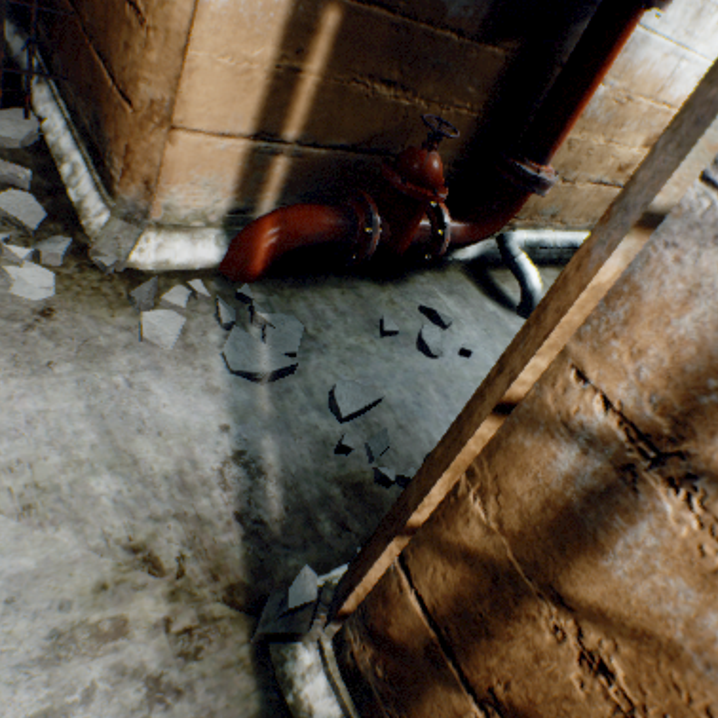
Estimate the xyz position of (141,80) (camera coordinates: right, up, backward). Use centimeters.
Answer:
(-79, 102, -225)

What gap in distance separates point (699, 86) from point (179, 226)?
7.46ft

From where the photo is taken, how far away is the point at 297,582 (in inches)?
67.0

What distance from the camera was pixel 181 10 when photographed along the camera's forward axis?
81.5 inches

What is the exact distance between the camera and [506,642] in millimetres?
1125

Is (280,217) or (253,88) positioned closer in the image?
(253,88)

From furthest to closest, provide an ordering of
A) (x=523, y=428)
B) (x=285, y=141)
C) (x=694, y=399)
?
(x=285, y=141)
(x=523, y=428)
(x=694, y=399)

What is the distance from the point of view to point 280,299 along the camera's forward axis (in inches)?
113

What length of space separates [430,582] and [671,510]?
1.91 ft

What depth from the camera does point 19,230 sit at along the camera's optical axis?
8.41 ft

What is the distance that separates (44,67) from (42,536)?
260 cm

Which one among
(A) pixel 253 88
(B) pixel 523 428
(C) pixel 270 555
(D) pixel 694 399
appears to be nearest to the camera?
(D) pixel 694 399

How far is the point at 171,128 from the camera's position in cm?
237

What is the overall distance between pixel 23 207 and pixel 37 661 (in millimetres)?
1801

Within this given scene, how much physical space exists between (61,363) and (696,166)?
2.05 m

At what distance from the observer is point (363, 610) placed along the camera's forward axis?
1.50 m

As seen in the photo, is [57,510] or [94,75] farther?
[94,75]

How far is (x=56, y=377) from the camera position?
2.13m

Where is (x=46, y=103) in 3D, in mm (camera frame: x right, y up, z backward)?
(-1551, 1289, -3131)

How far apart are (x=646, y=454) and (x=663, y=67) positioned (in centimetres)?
361

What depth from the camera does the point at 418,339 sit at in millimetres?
3018

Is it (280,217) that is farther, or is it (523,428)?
(280,217)

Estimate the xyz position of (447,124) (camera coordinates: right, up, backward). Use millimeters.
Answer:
(444, 1163, -2922)
